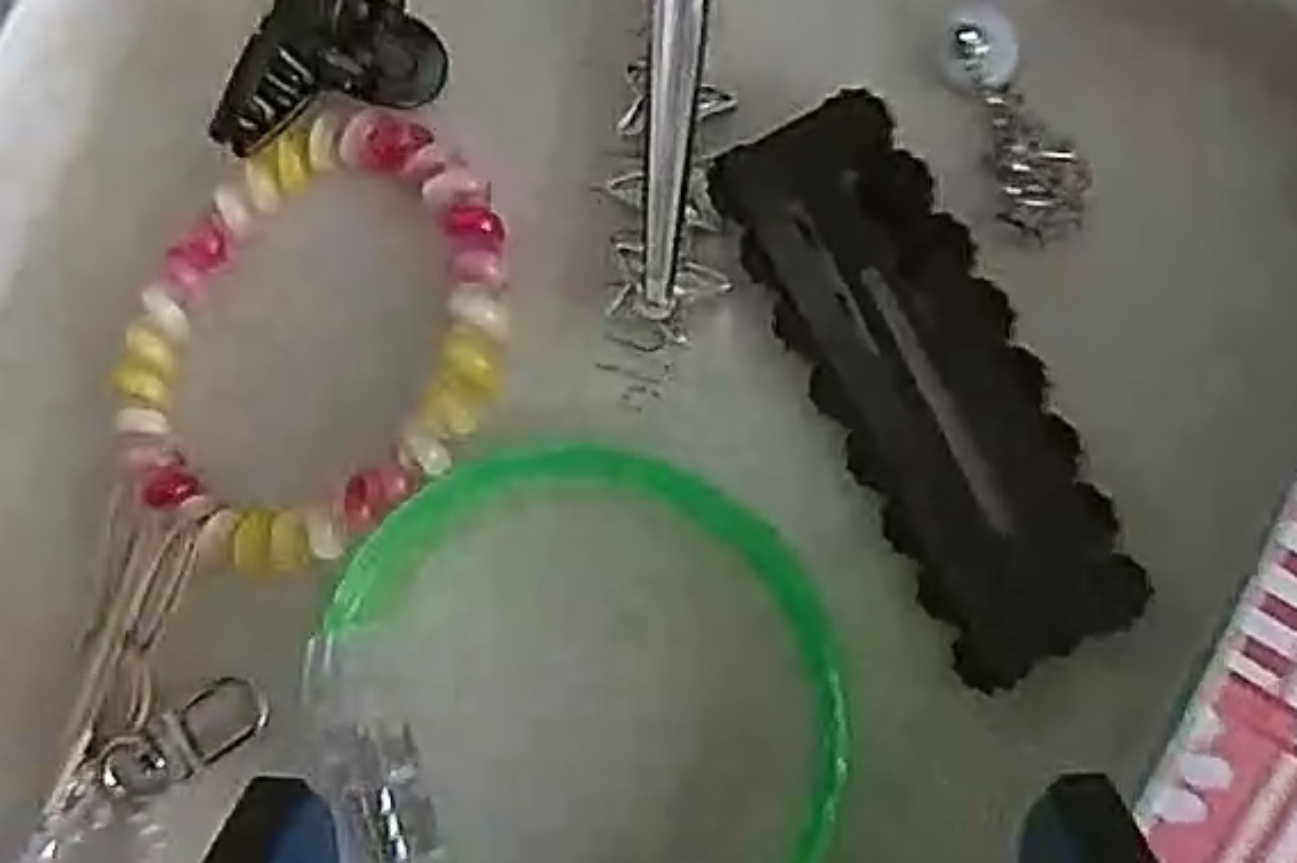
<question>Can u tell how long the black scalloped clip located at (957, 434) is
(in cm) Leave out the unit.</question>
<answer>7.8</answer>
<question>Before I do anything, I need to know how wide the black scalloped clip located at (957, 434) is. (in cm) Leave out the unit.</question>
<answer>2.6</answer>
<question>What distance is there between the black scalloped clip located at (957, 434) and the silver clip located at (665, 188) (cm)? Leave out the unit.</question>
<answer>5.3</answer>
